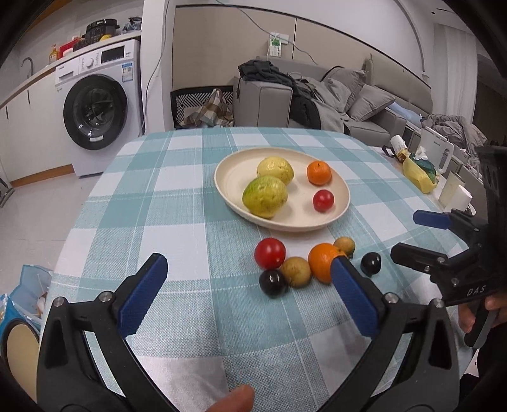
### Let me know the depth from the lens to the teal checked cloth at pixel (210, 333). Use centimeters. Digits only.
12.9

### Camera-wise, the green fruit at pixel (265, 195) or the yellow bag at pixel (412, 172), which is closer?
green fruit

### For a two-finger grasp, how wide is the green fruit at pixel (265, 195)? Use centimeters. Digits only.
4.9

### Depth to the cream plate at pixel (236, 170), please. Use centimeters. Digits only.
30.4

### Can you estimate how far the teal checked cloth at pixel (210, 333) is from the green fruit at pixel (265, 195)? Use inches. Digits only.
5.7

